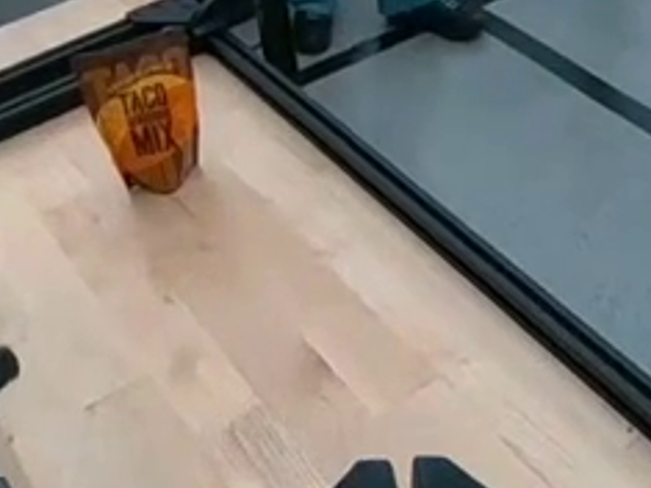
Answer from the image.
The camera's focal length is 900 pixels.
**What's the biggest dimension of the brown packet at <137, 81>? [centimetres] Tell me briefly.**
11.3 cm or so.

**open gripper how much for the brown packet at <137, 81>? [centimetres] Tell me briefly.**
6.9 cm

